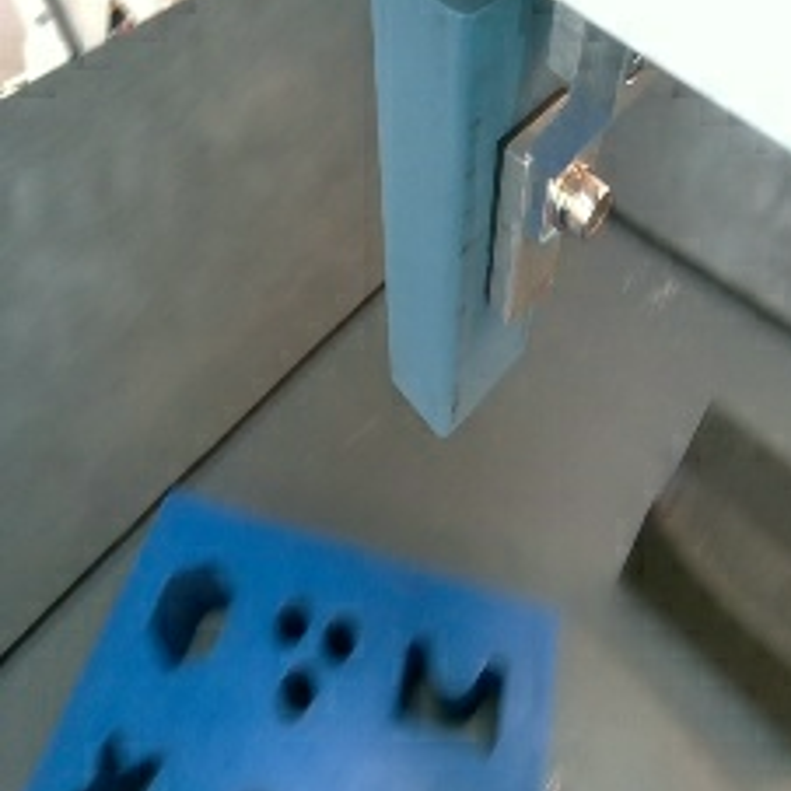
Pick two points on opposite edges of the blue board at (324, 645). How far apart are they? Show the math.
Real span ≈ 23.2 cm
Opposite edges: (99, 645), (554, 645)
Span in the image = 554 - 99 = 455 px
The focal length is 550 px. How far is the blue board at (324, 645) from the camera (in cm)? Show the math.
Distance = focal length × real span / span in the image = 550 × 23.2 / 455 = 28.0 cm
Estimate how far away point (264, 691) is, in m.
0.266
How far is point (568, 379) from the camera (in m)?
0.418
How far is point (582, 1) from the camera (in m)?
0.076
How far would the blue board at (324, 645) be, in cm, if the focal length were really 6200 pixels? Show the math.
Distance = focal length × real span / span in the image = 6200 × 23.2 / 455 = 316.1 cm
